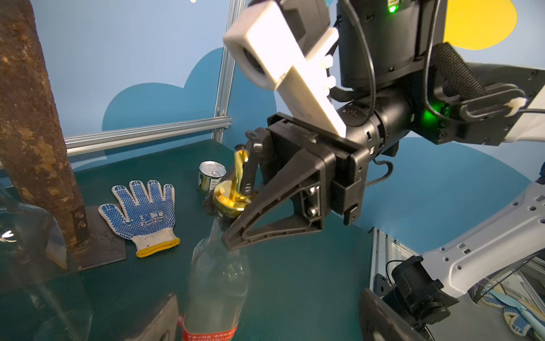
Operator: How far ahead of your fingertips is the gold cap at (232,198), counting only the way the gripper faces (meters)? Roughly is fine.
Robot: Estimated 0.05m.
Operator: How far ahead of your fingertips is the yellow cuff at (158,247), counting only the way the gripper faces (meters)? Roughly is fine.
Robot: Estimated 0.21m.
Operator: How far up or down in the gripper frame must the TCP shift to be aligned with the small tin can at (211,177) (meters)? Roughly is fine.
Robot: Move 0.12m down.
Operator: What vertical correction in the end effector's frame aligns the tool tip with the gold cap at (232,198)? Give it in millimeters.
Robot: It's 23mm up in the gripper's frame.
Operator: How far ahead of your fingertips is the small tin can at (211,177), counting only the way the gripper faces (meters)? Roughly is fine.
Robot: Estimated 0.39m.
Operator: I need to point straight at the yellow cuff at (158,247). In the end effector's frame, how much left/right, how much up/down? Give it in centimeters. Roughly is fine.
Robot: Go 21cm left and 17cm down.
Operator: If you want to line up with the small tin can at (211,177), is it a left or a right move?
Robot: I'm going with left.
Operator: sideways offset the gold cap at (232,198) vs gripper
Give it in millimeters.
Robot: Looks like 25mm left.
